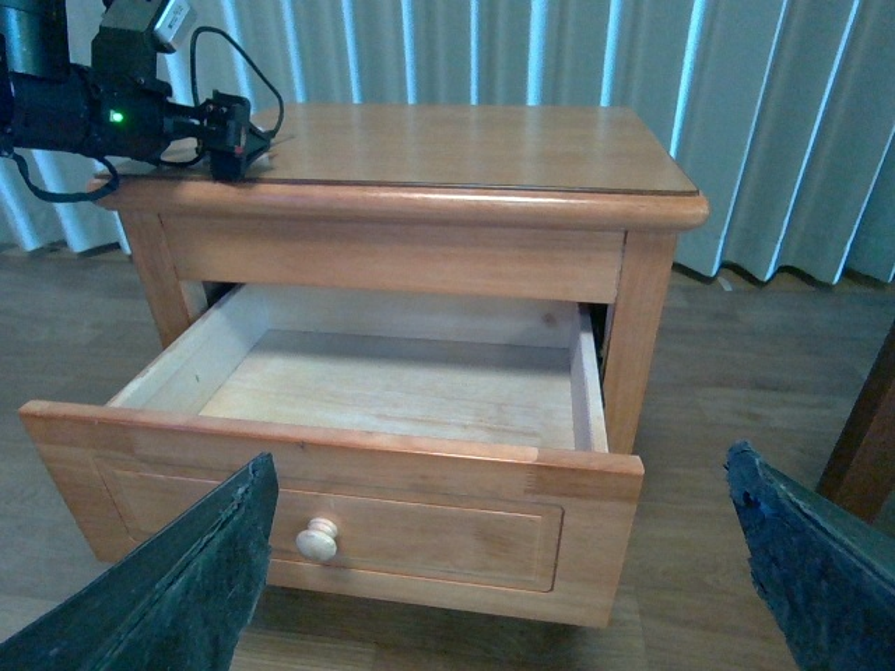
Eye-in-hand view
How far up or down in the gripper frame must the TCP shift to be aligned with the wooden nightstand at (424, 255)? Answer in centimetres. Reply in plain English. The TCP, moving up or down in the gripper's own frame to center on the wooden nightstand at (424, 255), needs to go 9.1 centimetres down.
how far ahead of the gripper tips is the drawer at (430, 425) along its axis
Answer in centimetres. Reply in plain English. The forward distance from the fingertips along the gripper's pointing direction to the drawer at (430, 425) is 30.7 centimetres.
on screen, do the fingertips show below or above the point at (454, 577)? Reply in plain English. In the image, the fingertips are above the point at (454, 577).
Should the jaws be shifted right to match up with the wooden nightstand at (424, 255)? Nope.
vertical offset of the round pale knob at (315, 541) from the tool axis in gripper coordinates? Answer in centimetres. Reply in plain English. For the arm to point straight at the round pale knob at (315, 541), its up/down shift in the end effector's frame is 19.7 centimetres down.
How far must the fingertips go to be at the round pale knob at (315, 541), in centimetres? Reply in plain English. The distance separating the round pale knob at (315, 541) from the fingertips is 26.1 centimetres.
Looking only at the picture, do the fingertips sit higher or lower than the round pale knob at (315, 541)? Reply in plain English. In the picture, the fingertips appear higher than the round pale knob at (315, 541).
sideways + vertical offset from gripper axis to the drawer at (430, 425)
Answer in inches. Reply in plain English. The alignment correction needed for the drawer at (430, 425) in the end effector's frame is 1.0 inches to the left and 9.3 inches down.
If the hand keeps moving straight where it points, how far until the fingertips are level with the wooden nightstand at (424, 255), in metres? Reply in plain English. The forward offset of the wooden nightstand at (424, 255) from the gripper's fingertips along the tool axis is 0.338 metres.
